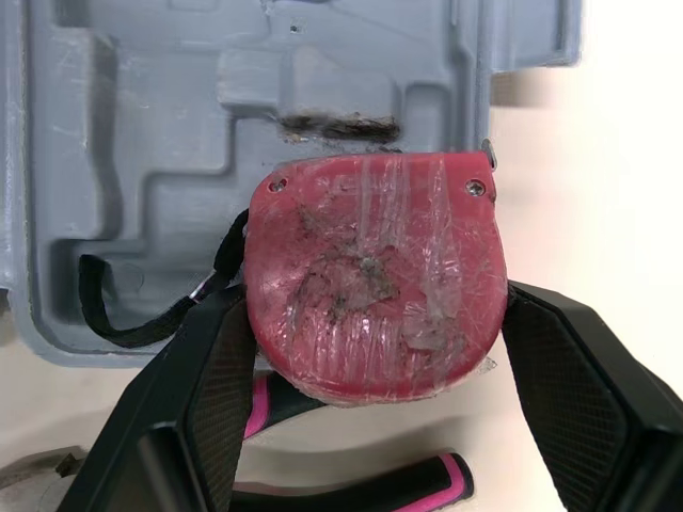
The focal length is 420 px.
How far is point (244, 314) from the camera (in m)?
0.089
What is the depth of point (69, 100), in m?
0.107
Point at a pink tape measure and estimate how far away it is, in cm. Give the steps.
Pixel: (374, 277)
Edges: (247, 288), (505, 268)
Apparent span = sqrt((505 - 247)^2 + (288 - 268)^2) = 259 px
Real span ≈ 5.4 cm
Distance from the camera = focal length * real span / apparent span = 420 * 5.4 / 259 = 8.8 cm
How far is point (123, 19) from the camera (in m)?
0.110
